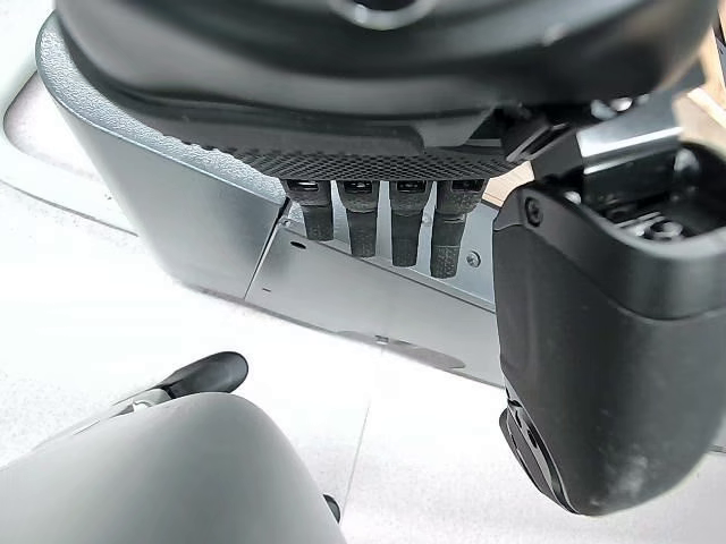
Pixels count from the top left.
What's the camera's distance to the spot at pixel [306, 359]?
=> 620 mm
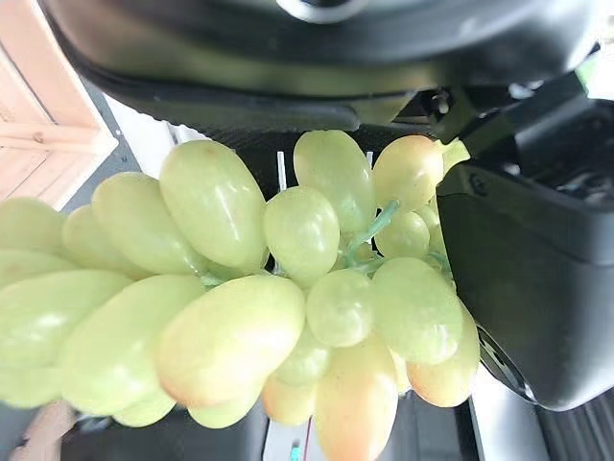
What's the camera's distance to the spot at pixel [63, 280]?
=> 77 mm
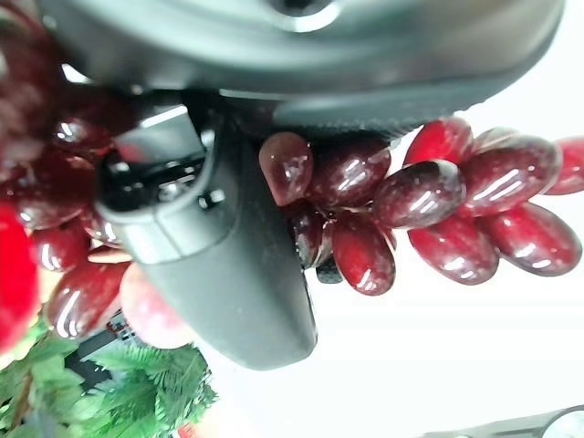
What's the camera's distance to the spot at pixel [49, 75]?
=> 68 mm
